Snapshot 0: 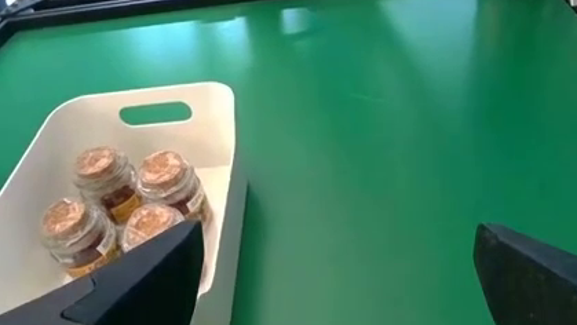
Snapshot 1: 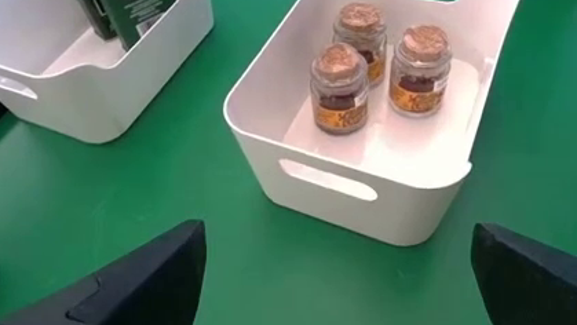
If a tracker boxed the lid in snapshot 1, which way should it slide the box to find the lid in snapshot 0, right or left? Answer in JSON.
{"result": "left"}
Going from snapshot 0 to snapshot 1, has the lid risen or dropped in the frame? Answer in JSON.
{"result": "risen"}
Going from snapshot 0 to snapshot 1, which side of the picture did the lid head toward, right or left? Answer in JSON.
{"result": "right"}
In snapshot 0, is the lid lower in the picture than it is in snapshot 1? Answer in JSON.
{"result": "yes"}
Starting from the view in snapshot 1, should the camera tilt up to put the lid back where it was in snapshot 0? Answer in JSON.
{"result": "yes"}
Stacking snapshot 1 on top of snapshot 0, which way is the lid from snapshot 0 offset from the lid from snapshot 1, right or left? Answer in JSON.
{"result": "left"}
